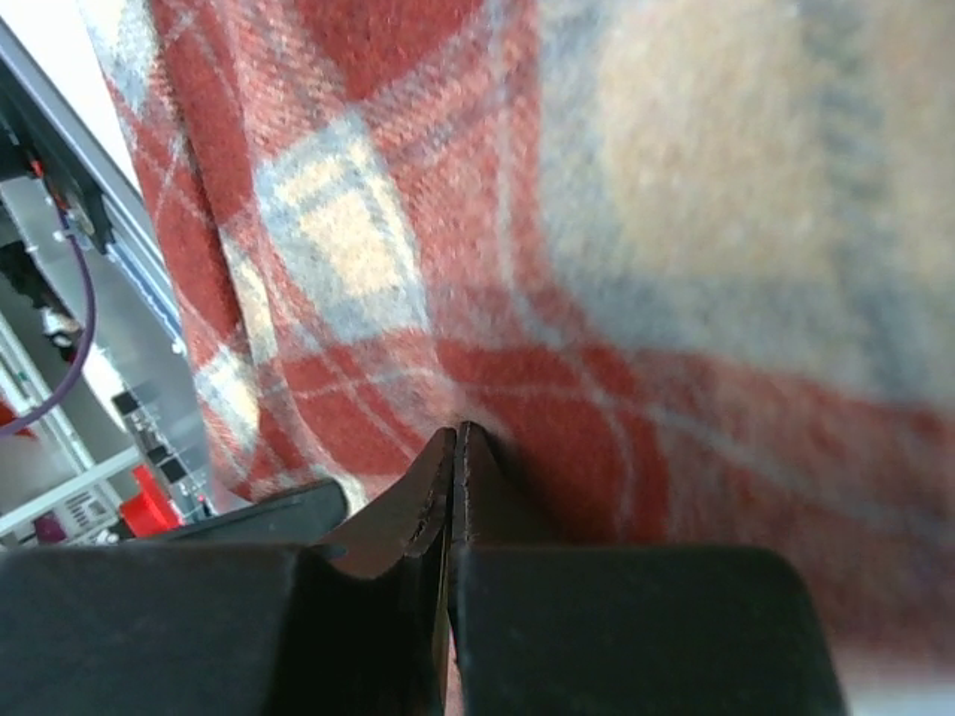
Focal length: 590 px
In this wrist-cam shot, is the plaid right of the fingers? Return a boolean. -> True
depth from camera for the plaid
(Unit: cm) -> 8.7 cm.
